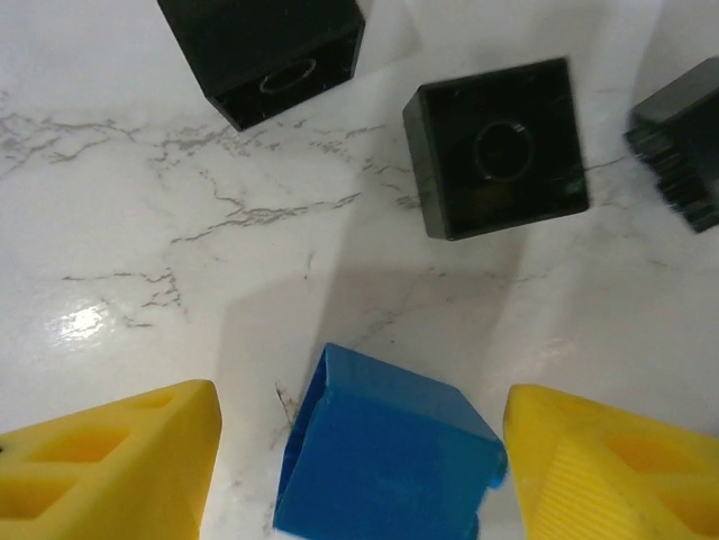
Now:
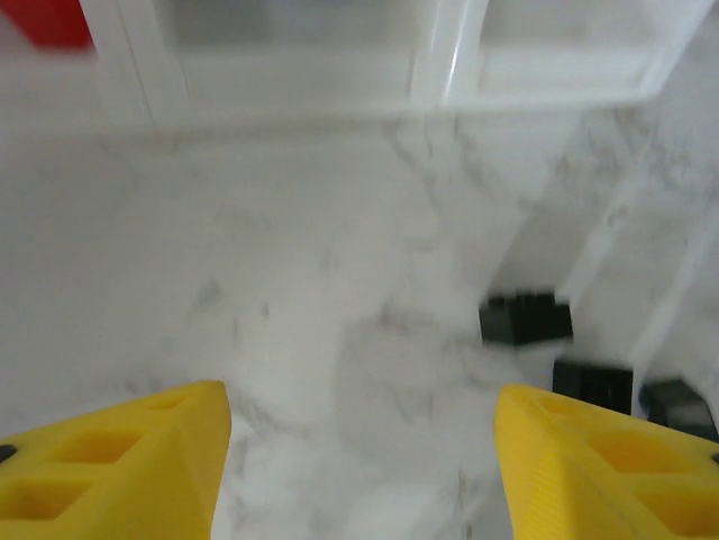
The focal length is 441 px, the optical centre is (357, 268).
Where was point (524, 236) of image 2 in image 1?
out of view
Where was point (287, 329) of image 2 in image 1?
out of view
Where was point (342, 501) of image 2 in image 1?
hidden
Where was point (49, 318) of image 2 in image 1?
out of view
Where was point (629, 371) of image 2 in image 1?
[561, 68]
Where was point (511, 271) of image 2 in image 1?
out of view
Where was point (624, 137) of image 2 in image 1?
out of view
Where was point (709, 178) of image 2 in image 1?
out of view
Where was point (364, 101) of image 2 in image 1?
out of view
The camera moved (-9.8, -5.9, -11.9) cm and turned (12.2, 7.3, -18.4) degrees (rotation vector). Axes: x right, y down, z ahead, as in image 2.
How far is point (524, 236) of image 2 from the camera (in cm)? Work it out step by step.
Match in image 1: out of view, so can't triangulate
Depth by eye ≈ 23.6 cm
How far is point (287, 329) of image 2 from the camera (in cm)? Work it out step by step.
Match in image 1: out of view, so can't triangulate
Depth by eye ≈ 20.7 cm
